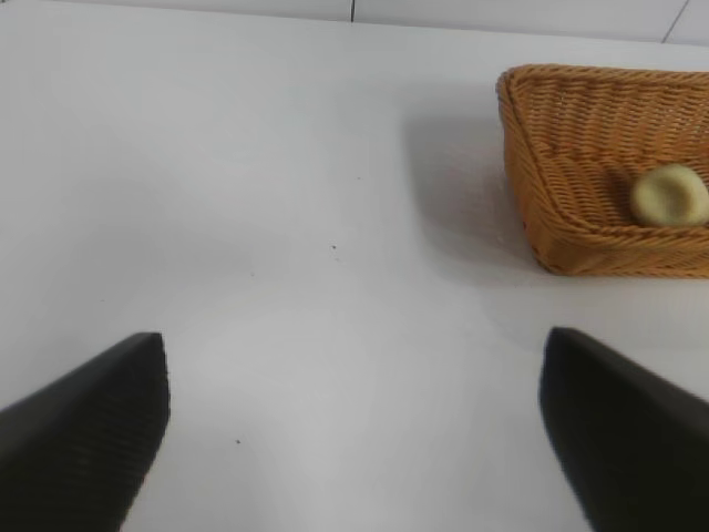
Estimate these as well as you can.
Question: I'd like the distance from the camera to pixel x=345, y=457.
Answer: 14.0 inches

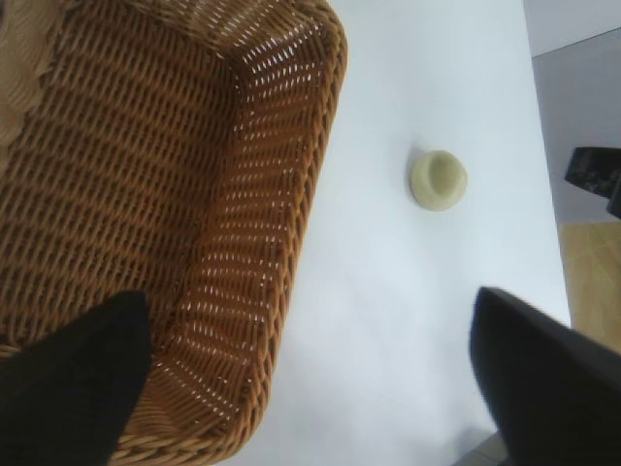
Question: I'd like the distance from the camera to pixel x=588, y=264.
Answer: 89.3 inches

